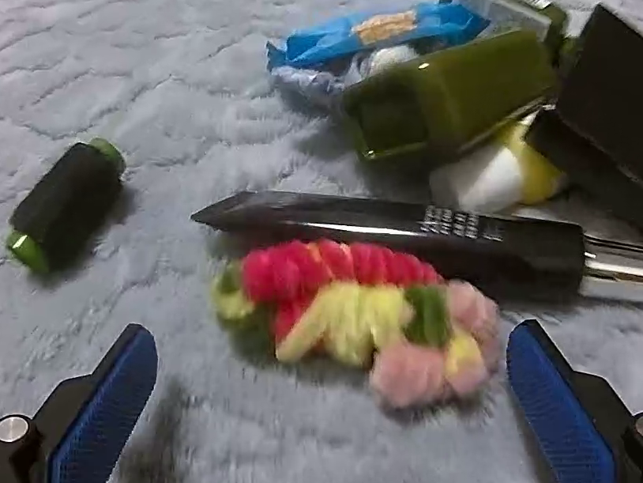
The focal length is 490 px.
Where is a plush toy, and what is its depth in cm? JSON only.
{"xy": [371, 307], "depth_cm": 11.3}
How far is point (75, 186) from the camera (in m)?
0.153
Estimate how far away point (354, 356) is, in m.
0.114
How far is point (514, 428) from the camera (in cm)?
10.7
